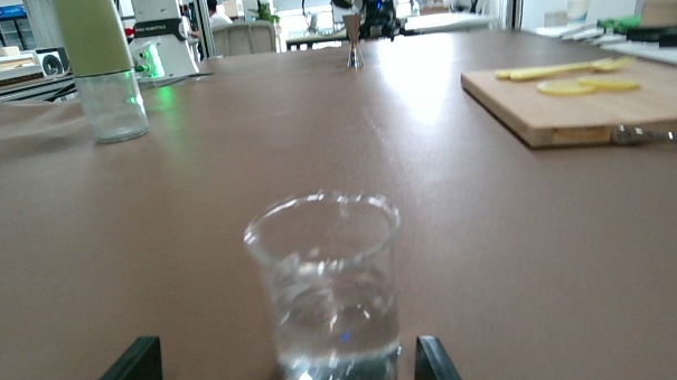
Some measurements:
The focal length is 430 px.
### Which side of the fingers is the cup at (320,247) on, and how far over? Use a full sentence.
The left-right offset of the cup at (320,247) with respect to the end effector is 1.1cm right.

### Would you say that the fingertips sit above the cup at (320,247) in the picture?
No.

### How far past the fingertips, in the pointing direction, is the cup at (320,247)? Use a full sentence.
The fingertips would draw level with the cup at (320,247) after a forward move of 4.3cm.

